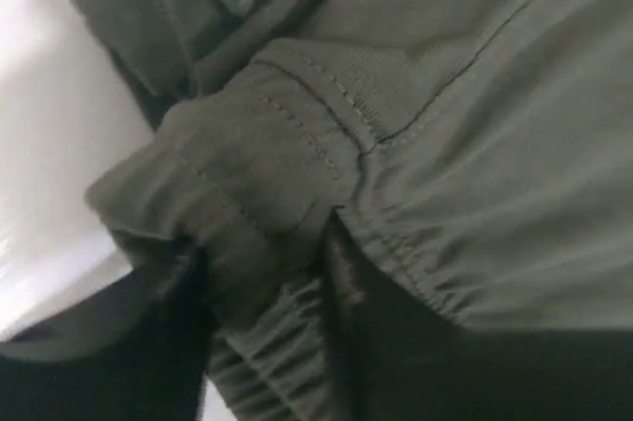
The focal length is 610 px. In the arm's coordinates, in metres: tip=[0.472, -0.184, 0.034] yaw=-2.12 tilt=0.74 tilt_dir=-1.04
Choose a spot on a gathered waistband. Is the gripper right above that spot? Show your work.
Gathered waistband: at (262, 160)
Spot straight below the gripper: (267, 219)
Gap right in the image ≈ -0.008 m
Gap up in the image ≈ 0.021 m
Image right, in the arm's axes = (cos(yaw), sin(yaw)) = (cos(-2.12), sin(-2.12)) = (-0.522, -0.853)
Image up, in the arm's axes = (-sin(yaw), cos(yaw)) = (0.853, -0.522)
Move = gap right · image right + gap up · image up = -0.008 · (-0.522, -0.853) + 0.021 · (0.853, -0.522) = (0.022, -0.004) m
Target = tip + move = (0.472, -0.184) + (0.022, -0.004) = (0.494, -0.188) m
Length of the move = √(0.022² + (-0.004)²) = 0.022 m
Lined up (within 0.02 m)? 0.022 ≥ 0.02, so no
